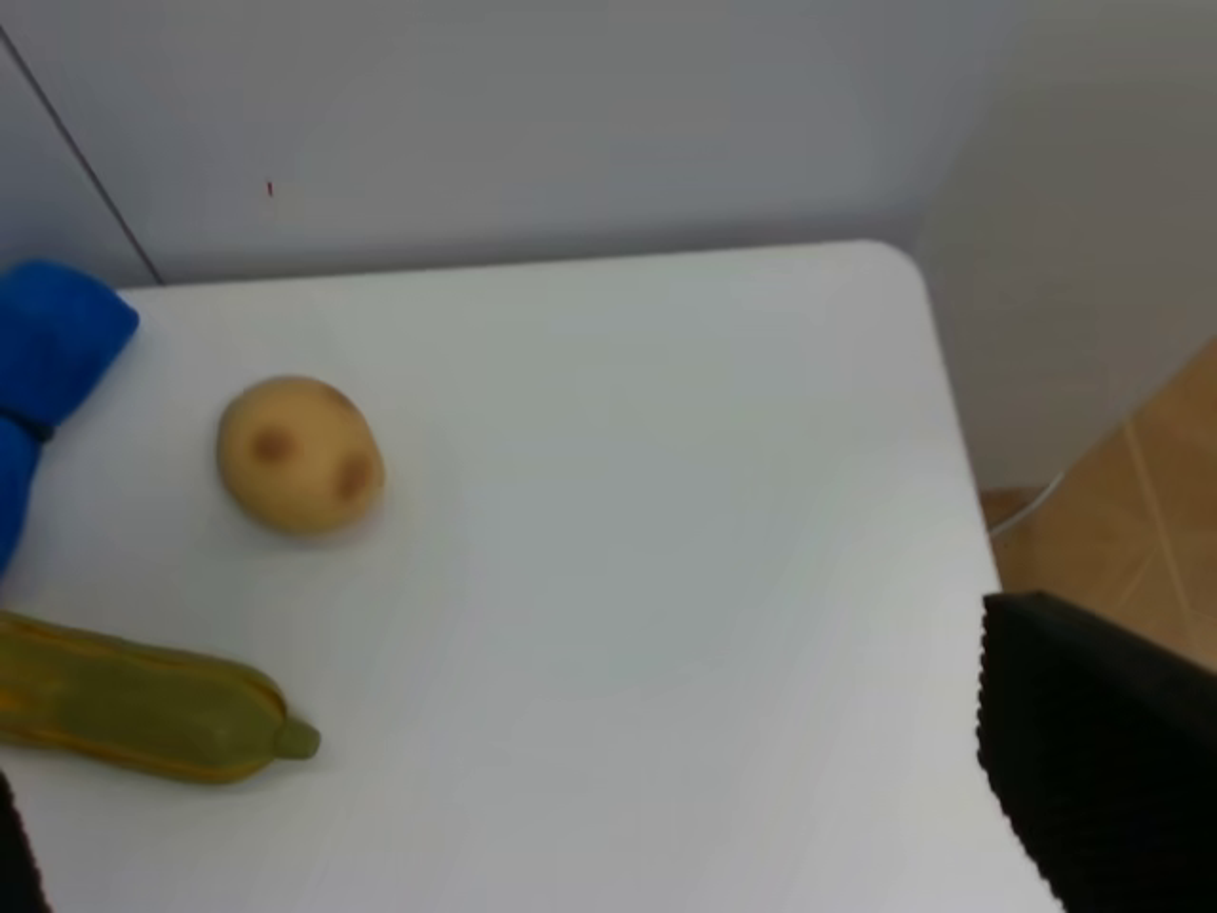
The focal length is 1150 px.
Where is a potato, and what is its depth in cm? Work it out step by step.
Pixel: (297, 455)
Edges: (268, 381), (326, 536)
Size in the image = √((326 − 268)² + (536 − 381)²) = 165 px
True size ≈ 7.8 cm
Depth = focal length × true size / size in the image = 1150 × 7.8 / 165 = 54.4 cm
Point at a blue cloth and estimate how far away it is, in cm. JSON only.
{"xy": [48, 371], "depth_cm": 54.5}
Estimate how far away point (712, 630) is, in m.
0.52
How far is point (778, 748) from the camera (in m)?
0.50
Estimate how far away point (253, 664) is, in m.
0.52
